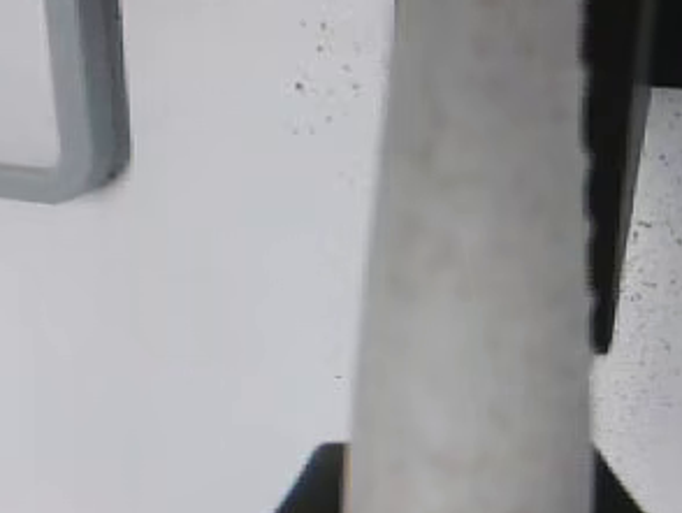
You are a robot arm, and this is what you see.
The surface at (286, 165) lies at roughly 23.3 cm from the camera.
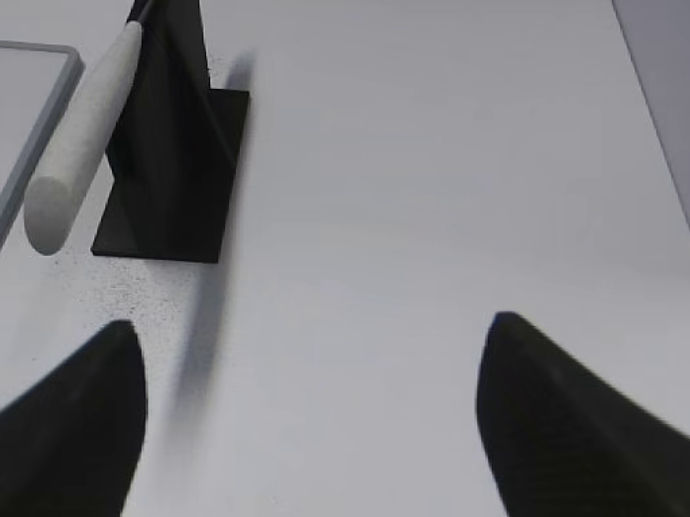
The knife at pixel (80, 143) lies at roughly 25.9 cm from the camera.
